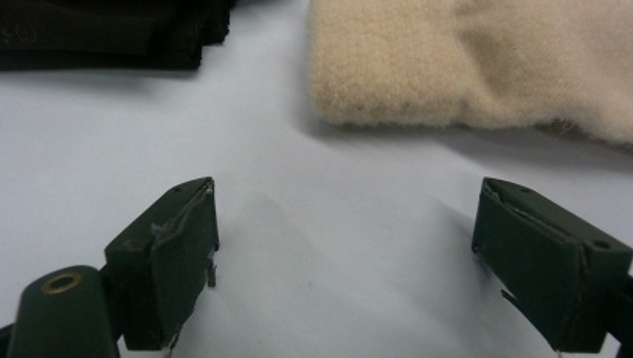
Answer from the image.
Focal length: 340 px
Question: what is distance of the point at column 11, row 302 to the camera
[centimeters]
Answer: Estimated at 9.5 cm.

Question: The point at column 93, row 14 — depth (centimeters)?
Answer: The point at column 93, row 14 sits about 12.4 cm away.

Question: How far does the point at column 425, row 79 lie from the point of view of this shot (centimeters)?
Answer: Roughly 10.9 cm.

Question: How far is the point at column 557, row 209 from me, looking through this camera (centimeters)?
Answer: About 7.0 cm from the camera.

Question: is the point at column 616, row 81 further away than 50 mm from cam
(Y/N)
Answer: Y.

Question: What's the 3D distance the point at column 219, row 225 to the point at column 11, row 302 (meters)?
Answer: roughly 0.060 m

